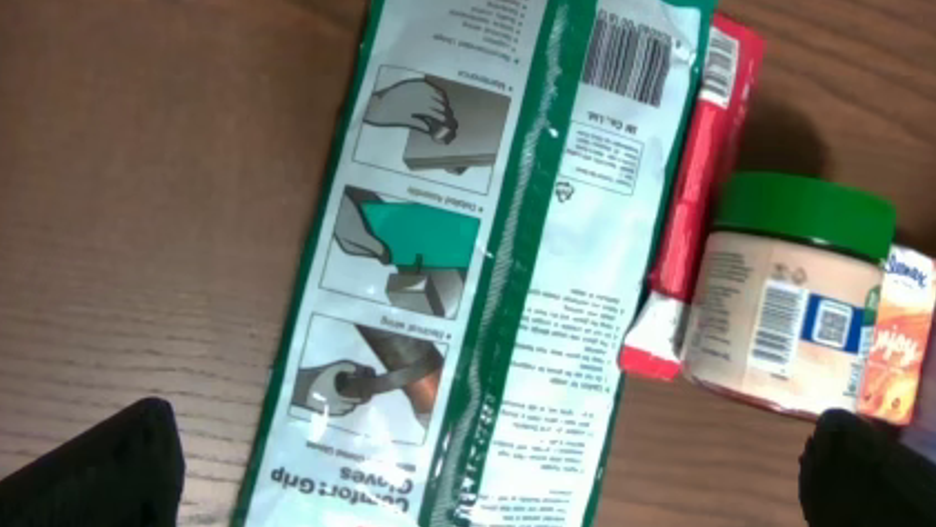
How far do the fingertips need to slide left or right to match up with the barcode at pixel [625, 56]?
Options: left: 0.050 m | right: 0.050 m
right: 0.050 m
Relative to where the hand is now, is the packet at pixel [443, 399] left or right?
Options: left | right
left
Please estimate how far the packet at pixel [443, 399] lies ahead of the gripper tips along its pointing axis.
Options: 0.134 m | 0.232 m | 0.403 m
0.134 m
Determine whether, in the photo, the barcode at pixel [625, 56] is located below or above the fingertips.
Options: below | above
above
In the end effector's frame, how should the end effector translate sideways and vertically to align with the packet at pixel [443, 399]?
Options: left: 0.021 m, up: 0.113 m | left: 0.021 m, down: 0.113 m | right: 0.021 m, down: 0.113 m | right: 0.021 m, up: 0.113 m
left: 0.021 m, down: 0.113 m
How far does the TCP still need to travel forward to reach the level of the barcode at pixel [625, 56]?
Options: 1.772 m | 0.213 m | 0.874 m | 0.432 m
0.213 m
